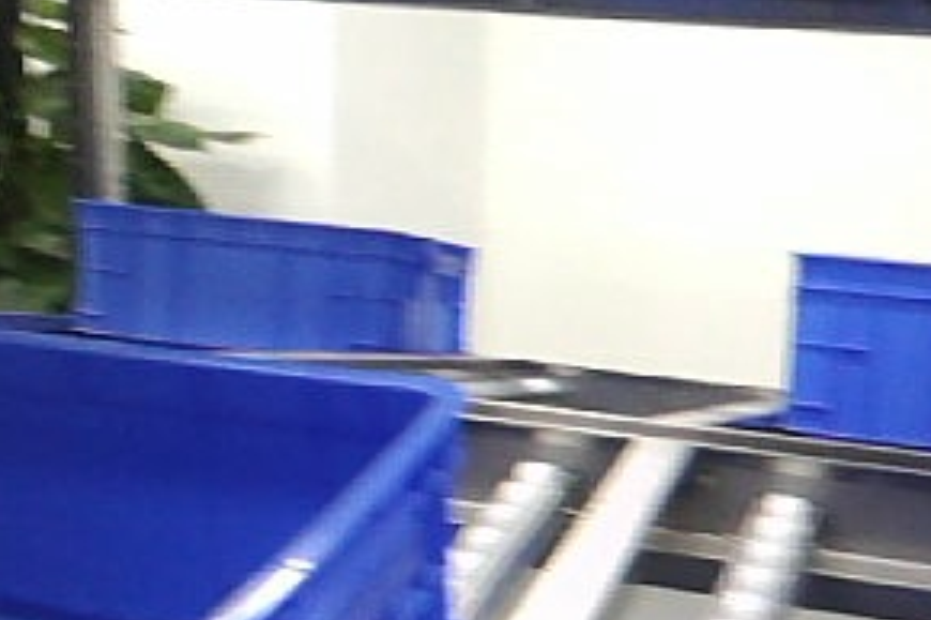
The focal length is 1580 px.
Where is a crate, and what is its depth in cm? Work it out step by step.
Location: (174, 274)
Opposite edges: (82, 266), (462, 304)
Apparent span = √((462 − 82)² + (304 − 266)²) = 382 px
Actual span ≈ 46.4 cm
Distance = focal length × actual span / apparent span = 1580 × 46.4 / 382 = 191.9 cm
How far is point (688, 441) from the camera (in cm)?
111.4
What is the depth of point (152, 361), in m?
0.80
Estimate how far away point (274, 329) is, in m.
1.89
